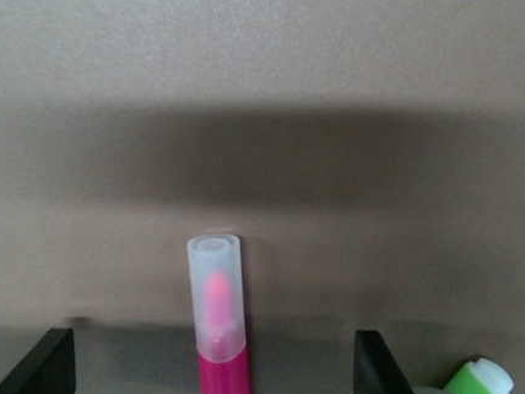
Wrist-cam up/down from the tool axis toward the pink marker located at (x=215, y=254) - up
